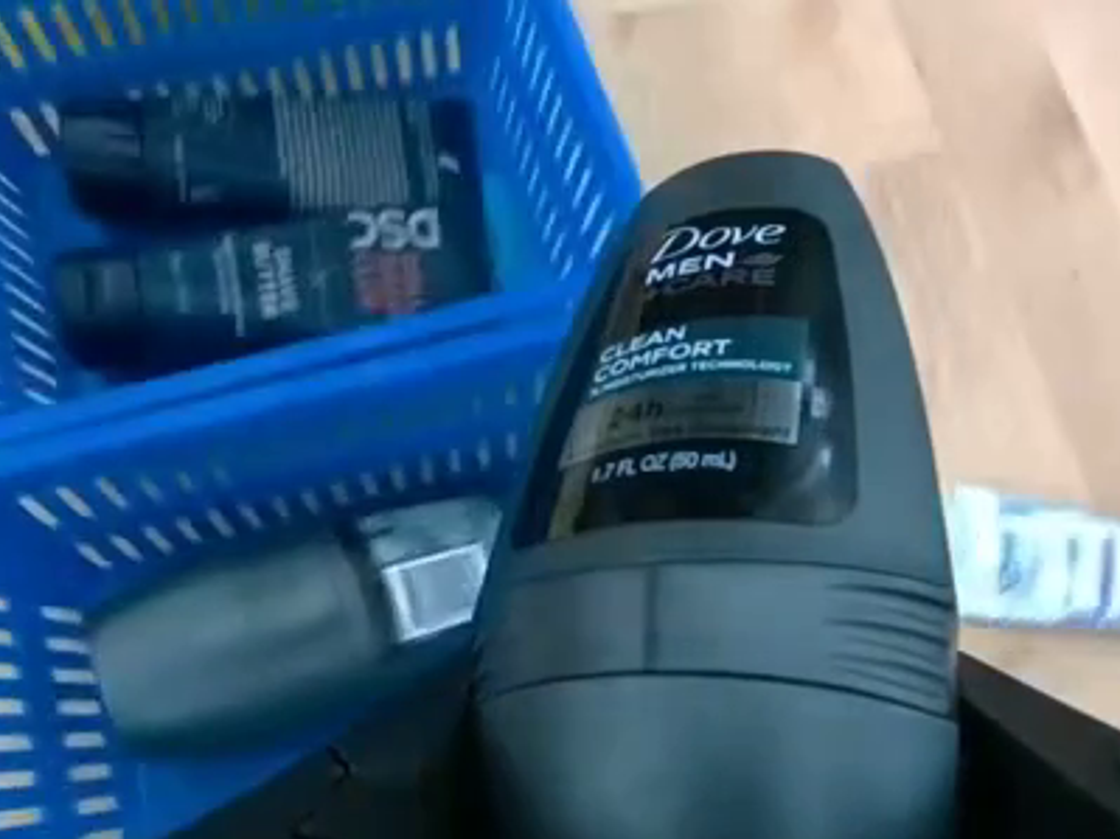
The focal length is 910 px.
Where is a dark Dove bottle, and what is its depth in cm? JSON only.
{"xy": [714, 565], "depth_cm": 7.6}
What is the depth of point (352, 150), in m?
0.23
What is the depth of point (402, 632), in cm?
18.9
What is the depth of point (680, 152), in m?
0.27
